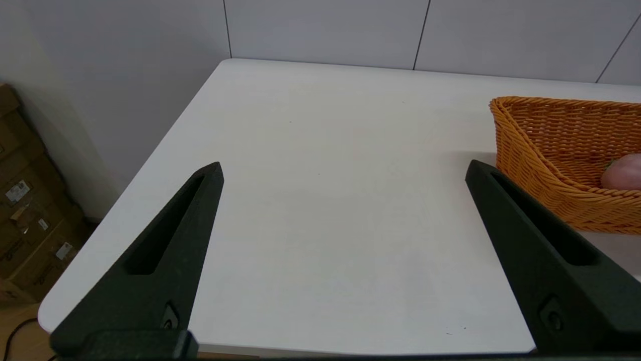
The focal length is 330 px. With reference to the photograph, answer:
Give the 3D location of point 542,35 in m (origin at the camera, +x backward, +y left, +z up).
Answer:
(-0.653, -0.452, 0.295)

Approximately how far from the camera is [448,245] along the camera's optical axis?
0.347 meters

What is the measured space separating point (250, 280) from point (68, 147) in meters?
0.922

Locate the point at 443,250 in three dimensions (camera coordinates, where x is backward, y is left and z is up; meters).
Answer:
(-0.340, -0.130, -0.075)

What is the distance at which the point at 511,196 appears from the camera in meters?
0.101

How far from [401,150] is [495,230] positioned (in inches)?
15.10

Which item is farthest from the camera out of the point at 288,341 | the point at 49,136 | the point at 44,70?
the point at 49,136

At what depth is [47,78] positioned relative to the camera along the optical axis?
778mm

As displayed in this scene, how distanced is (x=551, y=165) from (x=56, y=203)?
1272 millimetres

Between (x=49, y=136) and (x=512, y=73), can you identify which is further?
(x=49, y=136)

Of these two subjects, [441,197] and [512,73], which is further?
[512,73]

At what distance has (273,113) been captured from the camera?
538 millimetres

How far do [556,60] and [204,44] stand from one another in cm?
75.2

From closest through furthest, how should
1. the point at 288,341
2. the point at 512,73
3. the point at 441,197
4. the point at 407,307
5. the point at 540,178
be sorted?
1. the point at 288,341
2. the point at 407,307
3. the point at 540,178
4. the point at 441,197
5. the point at 512,73

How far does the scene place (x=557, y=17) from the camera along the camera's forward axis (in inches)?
24.79

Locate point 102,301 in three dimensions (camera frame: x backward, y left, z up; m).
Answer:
(-0.063, 0.043, -0.024)

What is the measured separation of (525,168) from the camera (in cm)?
35.2

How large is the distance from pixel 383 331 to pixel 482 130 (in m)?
0.403

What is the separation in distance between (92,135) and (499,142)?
955mm

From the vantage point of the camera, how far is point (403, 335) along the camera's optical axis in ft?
0.889

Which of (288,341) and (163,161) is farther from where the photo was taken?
(163,161)

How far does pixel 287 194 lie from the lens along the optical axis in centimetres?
39.4

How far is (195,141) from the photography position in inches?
18.29
